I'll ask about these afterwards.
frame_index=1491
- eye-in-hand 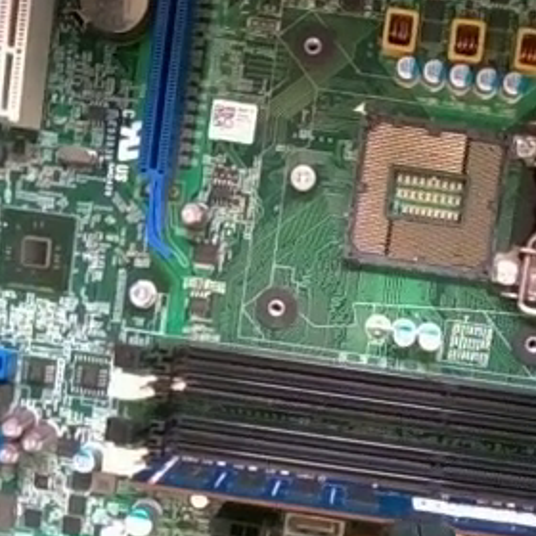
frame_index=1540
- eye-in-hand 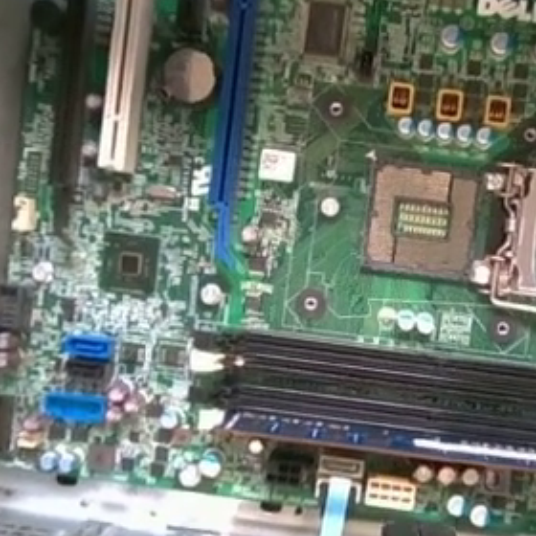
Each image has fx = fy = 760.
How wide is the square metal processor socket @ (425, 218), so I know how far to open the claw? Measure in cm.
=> 4.1 cm
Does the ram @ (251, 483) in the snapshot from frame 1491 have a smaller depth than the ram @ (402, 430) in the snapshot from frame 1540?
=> Yes
